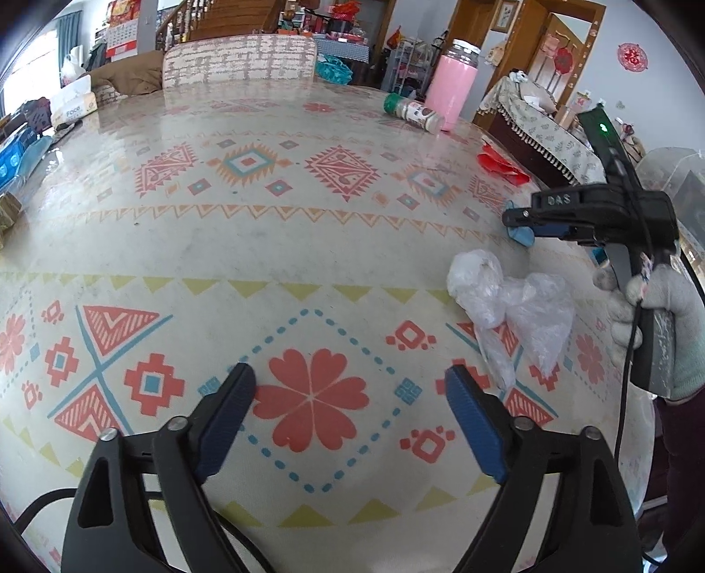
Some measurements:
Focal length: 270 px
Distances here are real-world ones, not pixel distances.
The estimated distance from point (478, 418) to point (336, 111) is forty-four centimetres.
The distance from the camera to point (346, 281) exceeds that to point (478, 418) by nine centimetres.
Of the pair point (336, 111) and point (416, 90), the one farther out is point (416, 90).
